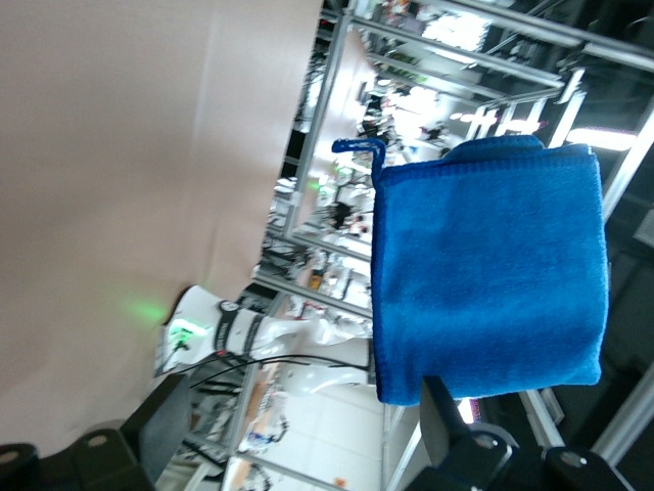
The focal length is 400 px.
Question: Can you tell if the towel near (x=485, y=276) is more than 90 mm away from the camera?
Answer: yes

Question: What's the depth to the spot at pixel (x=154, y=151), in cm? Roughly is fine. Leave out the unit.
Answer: 67

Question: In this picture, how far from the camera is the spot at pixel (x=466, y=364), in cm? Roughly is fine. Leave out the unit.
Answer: 17

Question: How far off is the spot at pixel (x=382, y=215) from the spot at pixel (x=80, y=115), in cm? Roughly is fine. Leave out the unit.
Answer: 48

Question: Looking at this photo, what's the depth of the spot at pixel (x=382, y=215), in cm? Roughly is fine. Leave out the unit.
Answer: 18

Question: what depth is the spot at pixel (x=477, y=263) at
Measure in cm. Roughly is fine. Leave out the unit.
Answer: 17

